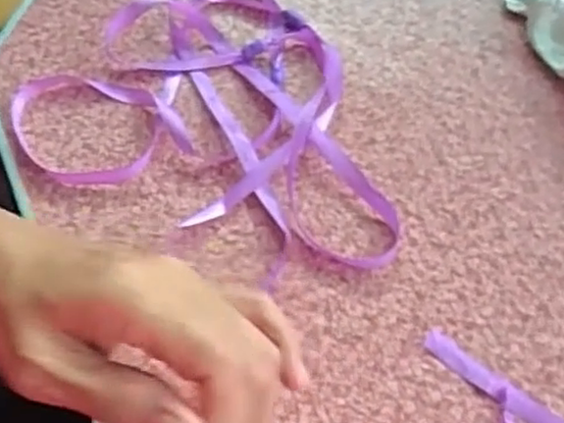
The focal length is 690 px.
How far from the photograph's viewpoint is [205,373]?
0.230 meters

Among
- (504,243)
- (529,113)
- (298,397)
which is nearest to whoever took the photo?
(298,397)

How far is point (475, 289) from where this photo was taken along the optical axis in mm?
354

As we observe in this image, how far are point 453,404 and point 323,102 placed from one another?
0.180 m

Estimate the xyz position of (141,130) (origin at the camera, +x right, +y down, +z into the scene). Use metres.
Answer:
(-0.083, -0.048, 0.408)

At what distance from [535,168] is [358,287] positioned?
123 mm

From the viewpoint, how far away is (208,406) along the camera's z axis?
0.230m

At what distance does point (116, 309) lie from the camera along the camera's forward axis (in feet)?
0.769

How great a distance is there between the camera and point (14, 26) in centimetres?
45.5

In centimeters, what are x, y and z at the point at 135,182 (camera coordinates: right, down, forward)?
(-8.3, -1.7, 39.0)

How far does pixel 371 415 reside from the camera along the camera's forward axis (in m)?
0.326

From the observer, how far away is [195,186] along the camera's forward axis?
15.37 inches

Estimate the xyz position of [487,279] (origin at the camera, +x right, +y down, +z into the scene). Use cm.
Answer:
(10.5, 3.5, 35.6)

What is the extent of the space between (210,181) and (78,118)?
0.095m

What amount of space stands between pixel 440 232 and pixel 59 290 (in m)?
0.209

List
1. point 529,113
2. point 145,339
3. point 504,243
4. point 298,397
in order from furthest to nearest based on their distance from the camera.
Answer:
point 529,113 → point 504,243 → point 298,397 → point 145,339

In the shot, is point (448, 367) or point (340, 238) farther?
point (340, 238)

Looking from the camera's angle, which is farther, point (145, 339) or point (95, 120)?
point (95, 120)

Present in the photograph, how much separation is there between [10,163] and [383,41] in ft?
0.778

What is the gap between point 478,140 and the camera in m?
0.395

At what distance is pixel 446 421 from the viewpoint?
0.323 meters

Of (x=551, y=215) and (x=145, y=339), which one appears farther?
(x=551, y=215)

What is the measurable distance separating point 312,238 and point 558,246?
12.8cm
